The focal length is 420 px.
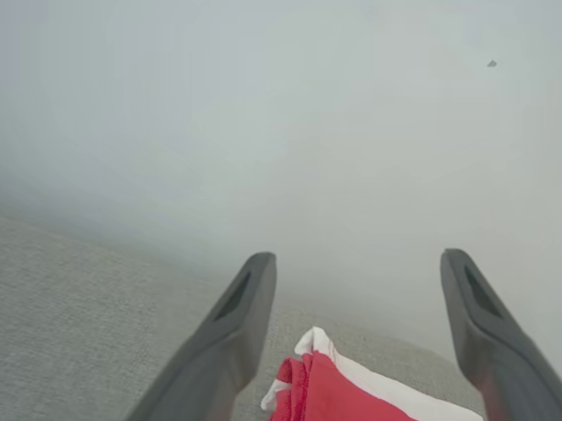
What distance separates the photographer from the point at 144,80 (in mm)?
382

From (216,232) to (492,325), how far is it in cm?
37.8

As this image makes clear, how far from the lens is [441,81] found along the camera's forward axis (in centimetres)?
32.5

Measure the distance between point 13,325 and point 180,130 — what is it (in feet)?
0.670

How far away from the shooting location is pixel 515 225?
0.363 meters

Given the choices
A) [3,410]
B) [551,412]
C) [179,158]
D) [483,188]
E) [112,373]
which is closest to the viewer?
[551,412]

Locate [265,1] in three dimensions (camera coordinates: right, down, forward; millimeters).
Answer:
(-10, -156, 332)

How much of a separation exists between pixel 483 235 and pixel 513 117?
116 mm

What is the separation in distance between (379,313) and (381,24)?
288mm

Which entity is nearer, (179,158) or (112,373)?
(112,373)

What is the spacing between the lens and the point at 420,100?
1.101 feet

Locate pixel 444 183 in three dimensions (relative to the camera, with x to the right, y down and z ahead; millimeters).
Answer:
(149, -27, 362)

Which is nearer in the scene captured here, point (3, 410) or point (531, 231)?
point (3, 410)

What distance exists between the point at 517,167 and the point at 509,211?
0.044 m

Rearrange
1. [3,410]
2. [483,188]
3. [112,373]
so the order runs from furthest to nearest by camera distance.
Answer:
[483,188]
[112,373]
[3,410]

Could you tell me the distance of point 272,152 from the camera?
38.7 cm

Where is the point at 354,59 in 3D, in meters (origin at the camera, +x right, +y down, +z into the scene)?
(0.059, -0.120, 0.335)

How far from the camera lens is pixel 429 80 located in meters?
0.327

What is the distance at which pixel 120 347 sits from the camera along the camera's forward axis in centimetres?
26.0

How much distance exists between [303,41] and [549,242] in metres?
0.293

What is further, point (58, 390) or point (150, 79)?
point (150, 79)

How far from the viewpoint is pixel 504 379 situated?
6.6 centimetres

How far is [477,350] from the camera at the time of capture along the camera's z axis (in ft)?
0.248
